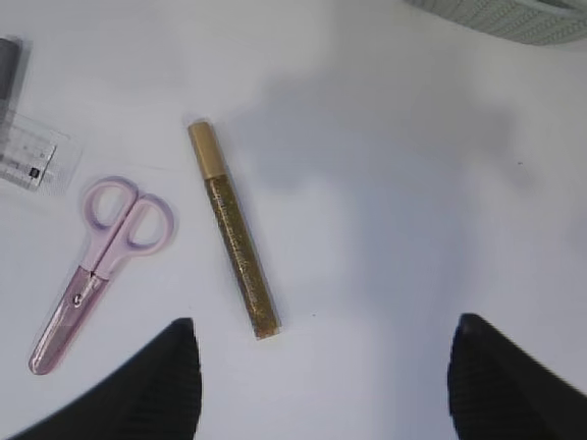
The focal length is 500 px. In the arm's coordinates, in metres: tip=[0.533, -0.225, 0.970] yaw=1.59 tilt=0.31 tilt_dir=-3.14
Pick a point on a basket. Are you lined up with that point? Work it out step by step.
Basket: pixel (537, 22)
Spot straight below the gripper: (316, 234)
Offset right in the image ≈ 0.105 m
Offset up in the image ≈ 0.107 m
Image right, in the arm's axes = (cos(yaw), sin(yaw)) = (cos(1.59), sin(1.59)) = (-0.019, 1.000)
Image up, in the arm's axes = (-sin(yaw), cos(yaw)) = (-1.000, -0.019)
Move = offset right × image right + offset up × image up = 0.105 × (-0.019, 1.000) + 0.107 × (-1.000, -0.019) = (-0.109, 0.103) m
Goal = tip + move = (0.533, -0.225) + (-0.109, 0.103) = (0.424, -0.122) m
Length of the move = √((-0.109)² + 0.103²) = 0.150 m
Lined up (within 0.02 m)? 0.150 ≥ 0.02, so no
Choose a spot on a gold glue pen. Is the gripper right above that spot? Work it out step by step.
Gold glue pen: pixel (220, 193)
Spot straight below the gripper: (316, 234)
Offset right in the image ≈ -0.055 m
Offset up in the image ≈ 0.025 m
Image right, in the arm's axes = (cos(yaw), sin(yaw)) = (cos(1.59), sin(1.59)) = (-0.019, 1.000)
Image up, in the arm's axes = (-sin(yaw), cos(yaw)) = (-1.000, -0.019)
Move = offset right × image right + offset up × image up = -0.055 × (-0.019, 1.000) + 0.025 × (-1.000, -0.019) = (-0.024, -0.055) m
Goal = tip + move = (0.533, -0.225) + (-0.024, -0.055) = (0.509, -0.280) m
Length of the move = √((-0.024)² + (-0.055)²) = 0.060 m
Lined up (within 0.02 m)? 0.060 ≥ 0.02, so no
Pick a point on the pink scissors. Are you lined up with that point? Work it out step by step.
Pink scissors: pixel (112, 244)
Spot straight below the gripper: (316, 234)
Offset right in the image ≈ -0.118 m
Offset up in the image ≈ -0.005 m
Image right, in the arm's axes = (cos(yaw), sin(yaw)) = (cos(1.59), sin(1.59)) = (-0.019, 1.000)
Image up, in the arm's axes = (-sin(yaw), cos(yaw)) = (-1.000, -0.019)
Move = offset right × image right + offset up × image up = -0.118 × (-0.019, 1.000) + (-0.005) × (-1.000, -0.019) = (0.007, -0.118) m
Goal = tip + move = (0.533, -0.225) + (0.007, -0.118) = (0.540, -0.343) m
Length of the move = √(0.007² + (-0.118)²) = 0.118 m
Lined up (within 0.02 m)? 0.118 ≥ 0.02, so no
